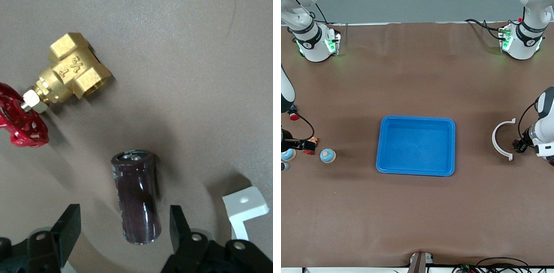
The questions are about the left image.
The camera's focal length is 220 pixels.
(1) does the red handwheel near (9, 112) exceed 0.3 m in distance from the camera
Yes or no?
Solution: no
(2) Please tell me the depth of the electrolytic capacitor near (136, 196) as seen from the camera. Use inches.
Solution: ~5.6 in
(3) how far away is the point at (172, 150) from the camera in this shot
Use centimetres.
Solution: ~16.3 cm
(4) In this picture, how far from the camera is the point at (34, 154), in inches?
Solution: ~7.1 in
